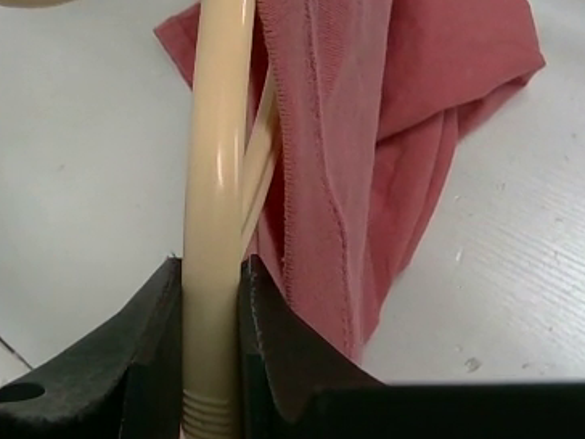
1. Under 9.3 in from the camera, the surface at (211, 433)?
yes
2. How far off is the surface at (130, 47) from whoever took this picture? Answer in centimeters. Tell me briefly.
The range from the camera to the surface at (130, 47) is 47.1 cm.
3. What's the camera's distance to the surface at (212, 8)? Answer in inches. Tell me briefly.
The range from the camera to the surface at (212, 8) is 4.8 in.
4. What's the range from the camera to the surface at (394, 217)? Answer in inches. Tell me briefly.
The depth of the surface at (394, 217) is 14.5 in.
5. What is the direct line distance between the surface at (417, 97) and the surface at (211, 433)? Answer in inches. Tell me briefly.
A string stretched from the surface at (417, 97) to the surface at (211, 433) would measure 11.2 in.
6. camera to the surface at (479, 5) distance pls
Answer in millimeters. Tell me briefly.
The surface at (479, 5) is at a depth of 370 mm.
